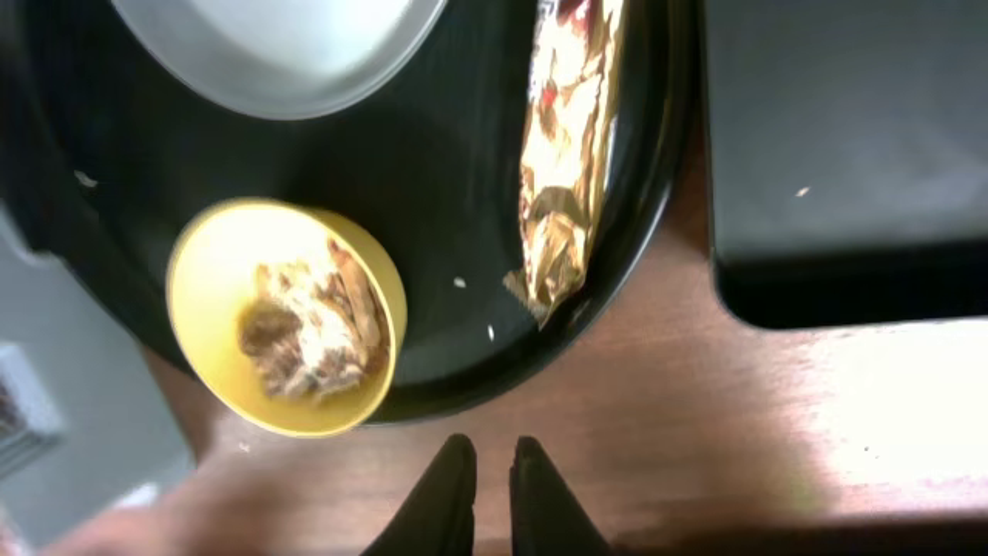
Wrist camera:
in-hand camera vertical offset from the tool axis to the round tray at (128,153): 1.8 cm up
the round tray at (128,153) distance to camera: 28.1 cm
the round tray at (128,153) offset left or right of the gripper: 20.6 cm to the left
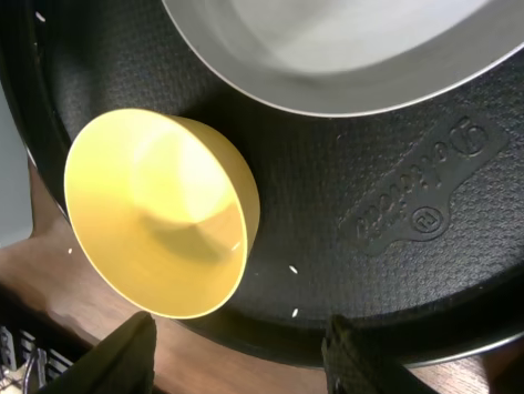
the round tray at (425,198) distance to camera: 17.4 cm
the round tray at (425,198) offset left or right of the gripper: 9.1 cm to the right
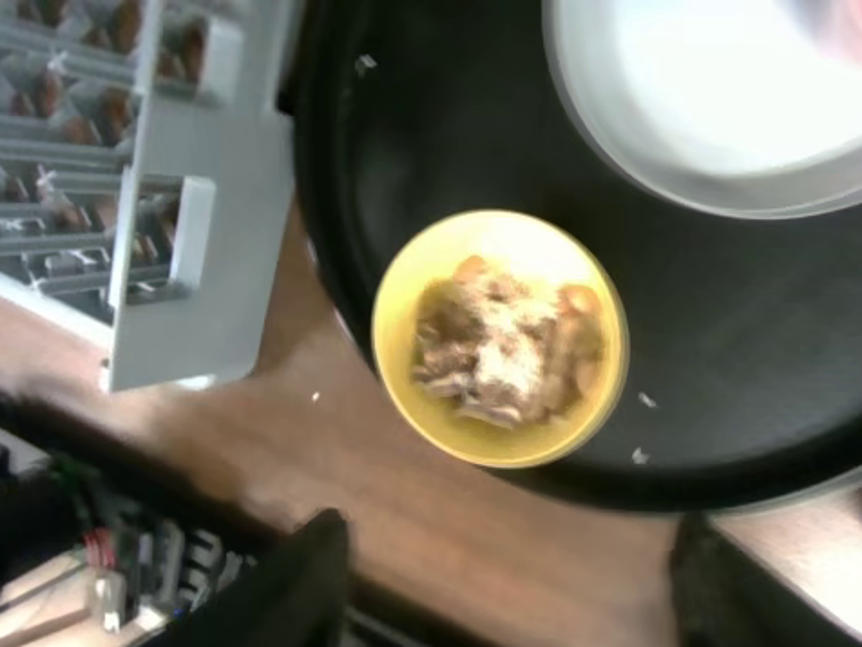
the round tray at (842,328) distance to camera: 27.5 cm
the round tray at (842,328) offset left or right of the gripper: 15.8 cm to the right
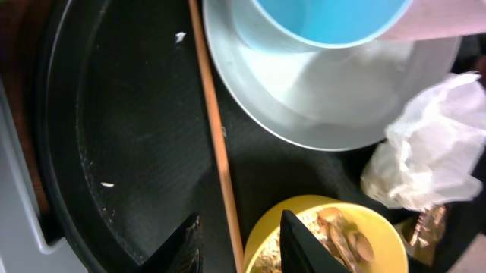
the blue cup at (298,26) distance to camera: 17.6 cm
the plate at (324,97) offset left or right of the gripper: 6.4 cm to the right
